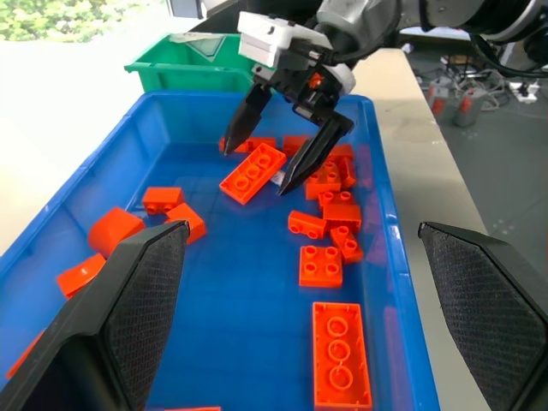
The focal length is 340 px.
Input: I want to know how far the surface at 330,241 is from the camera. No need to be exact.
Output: roughly 10in
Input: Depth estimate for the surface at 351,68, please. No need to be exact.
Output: roughly 11in
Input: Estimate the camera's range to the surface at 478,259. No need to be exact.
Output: roughly 3in
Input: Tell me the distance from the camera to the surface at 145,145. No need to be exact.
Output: roughly 13in
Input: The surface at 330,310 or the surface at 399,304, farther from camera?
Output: the surface at 330,310
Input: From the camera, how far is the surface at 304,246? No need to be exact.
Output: roughly 10in
